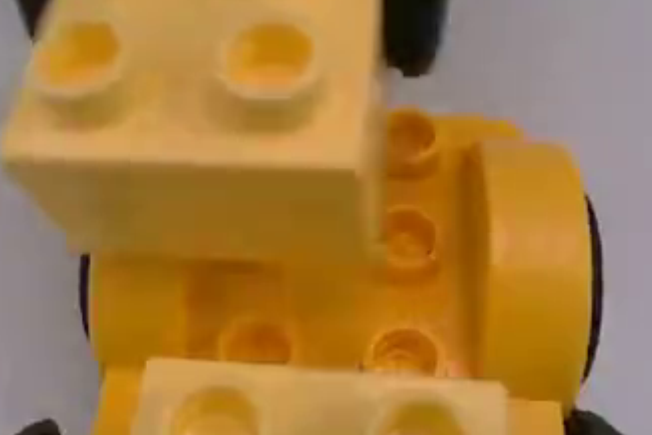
how long the curved yellow block near (524,197) is, in m?
0.030 meters.
How wide must the gripper open to fit around the curved yellow block near (524,197), in m?
0.013 meters.
